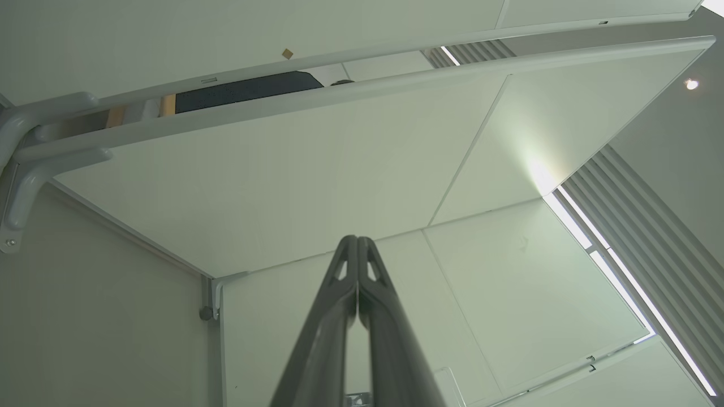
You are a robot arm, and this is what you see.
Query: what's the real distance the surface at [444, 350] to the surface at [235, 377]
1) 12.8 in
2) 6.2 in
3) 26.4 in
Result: 3
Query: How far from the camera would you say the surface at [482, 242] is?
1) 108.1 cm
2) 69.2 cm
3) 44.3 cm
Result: 1
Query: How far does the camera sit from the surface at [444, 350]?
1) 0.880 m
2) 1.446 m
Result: 1
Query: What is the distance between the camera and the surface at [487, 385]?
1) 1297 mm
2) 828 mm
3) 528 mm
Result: 2
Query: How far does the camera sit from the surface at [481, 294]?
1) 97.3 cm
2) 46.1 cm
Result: 1
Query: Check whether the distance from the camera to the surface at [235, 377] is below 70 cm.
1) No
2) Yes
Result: 1
